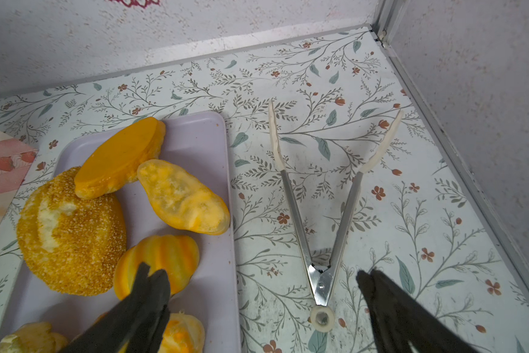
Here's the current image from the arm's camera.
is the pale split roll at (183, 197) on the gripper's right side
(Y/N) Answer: N.
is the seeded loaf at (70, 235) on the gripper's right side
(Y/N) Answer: N.
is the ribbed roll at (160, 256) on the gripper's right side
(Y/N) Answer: N.
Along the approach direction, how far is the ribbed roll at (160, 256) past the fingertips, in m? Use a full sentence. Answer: The gripper's remaining advance to be level with the ribbed roll at (160, 256) is 0.089m.
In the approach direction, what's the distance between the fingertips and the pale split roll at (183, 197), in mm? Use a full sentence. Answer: The approach-axis offset between the TCP and the pale split roll at (183, 197) is 140mm.
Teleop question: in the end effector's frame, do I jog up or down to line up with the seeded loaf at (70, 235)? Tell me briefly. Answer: Move the gripper down.
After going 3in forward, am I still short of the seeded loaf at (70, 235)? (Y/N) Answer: Y.
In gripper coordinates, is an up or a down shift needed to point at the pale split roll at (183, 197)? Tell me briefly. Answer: Shift down.
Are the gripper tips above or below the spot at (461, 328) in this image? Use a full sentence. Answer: In the image, the gripper tips are above the spot at (461, 328).
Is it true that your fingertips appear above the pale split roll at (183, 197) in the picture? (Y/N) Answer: N.
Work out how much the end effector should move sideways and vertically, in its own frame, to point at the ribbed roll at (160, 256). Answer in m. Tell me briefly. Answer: Move the gripper 0.112m left and 0.086m down.
